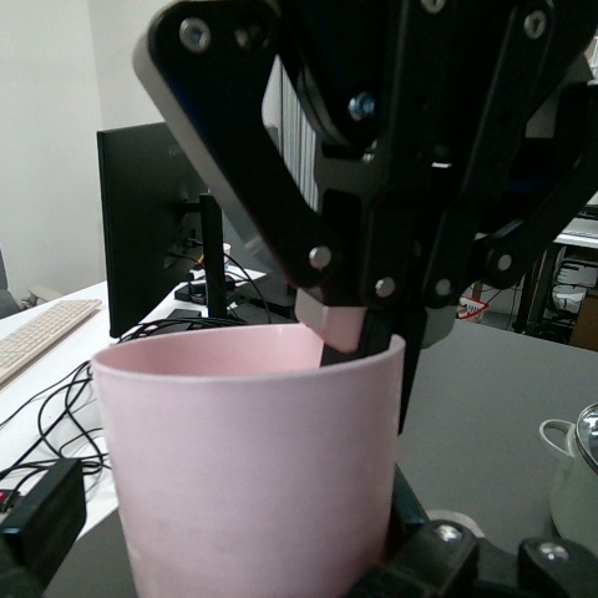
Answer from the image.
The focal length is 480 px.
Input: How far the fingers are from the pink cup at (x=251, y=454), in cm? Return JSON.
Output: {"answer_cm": 8.0}
